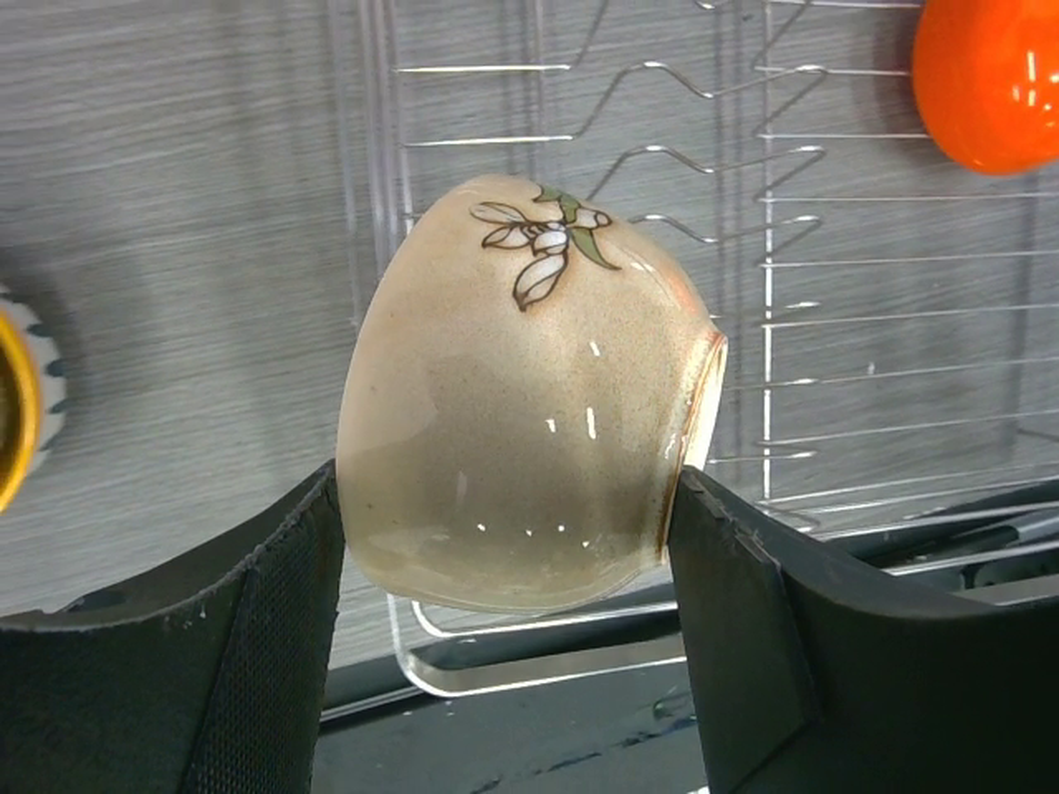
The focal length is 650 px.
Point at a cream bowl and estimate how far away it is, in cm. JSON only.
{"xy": [522, 439], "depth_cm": 12.4}
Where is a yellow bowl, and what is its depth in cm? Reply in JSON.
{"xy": [14, 414], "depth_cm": 22.8}
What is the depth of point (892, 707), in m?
0.063
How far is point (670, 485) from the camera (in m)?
0.135
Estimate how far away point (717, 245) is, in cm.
33.6
